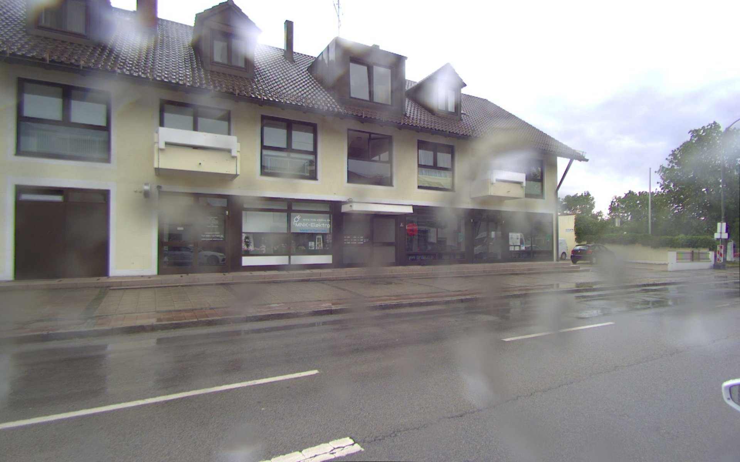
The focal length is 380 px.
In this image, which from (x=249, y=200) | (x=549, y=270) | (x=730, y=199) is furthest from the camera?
(x=730, y=199)

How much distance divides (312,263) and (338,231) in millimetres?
1667

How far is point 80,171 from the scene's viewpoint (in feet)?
37.2

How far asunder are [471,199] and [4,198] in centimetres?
1731

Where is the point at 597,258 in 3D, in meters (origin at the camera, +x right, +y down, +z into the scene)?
(16.33, 1.72, 27.63)

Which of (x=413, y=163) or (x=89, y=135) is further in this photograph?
(x=413, y=163)

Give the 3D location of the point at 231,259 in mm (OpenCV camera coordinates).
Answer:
(-4979, 878, 13367)

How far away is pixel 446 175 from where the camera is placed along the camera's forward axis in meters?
18.3

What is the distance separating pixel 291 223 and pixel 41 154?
7.65 metres

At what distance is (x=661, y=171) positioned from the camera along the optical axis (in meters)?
32.2

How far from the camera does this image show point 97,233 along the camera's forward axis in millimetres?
11554

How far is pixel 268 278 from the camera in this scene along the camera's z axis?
12485 mm

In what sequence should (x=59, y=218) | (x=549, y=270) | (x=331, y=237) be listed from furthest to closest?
(x=549, y=270) > (x=331, y=237) > (x=59, y=218)

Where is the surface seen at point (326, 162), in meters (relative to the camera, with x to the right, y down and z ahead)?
(-1.84, -2.73, 15.15)

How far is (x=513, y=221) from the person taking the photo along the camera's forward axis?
2407cm

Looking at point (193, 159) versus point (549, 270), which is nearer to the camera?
point (193, 159)

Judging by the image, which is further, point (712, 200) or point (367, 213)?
point (712, 200)

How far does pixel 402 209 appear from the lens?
51.2 feet

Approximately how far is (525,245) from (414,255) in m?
9.65

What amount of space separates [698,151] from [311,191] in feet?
107

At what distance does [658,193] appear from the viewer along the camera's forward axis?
3313 centimetres

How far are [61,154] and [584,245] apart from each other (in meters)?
30.2

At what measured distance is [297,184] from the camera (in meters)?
14.5
